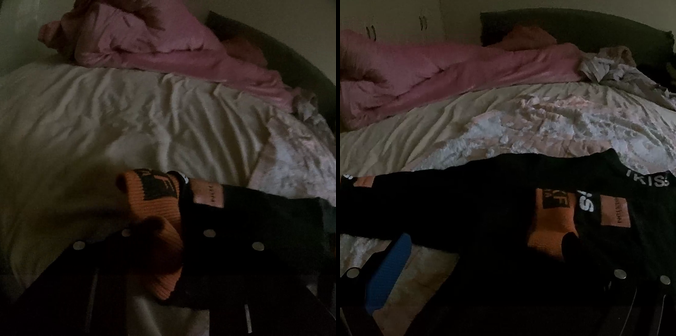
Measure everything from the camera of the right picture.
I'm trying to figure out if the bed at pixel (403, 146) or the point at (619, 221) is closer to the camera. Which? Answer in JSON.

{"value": "point at (619, 221)"}

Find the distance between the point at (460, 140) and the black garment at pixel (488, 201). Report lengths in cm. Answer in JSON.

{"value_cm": 16.9}

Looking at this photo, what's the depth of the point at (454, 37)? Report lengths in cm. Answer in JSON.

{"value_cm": 206.9}

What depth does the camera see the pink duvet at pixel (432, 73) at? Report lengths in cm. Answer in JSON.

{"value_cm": 66.2}

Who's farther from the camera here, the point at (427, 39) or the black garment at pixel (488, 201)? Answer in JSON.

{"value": "point at (427, 39)"}

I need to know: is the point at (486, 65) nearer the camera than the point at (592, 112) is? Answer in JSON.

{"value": false}

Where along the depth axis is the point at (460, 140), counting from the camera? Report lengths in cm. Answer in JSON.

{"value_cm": 33.9}

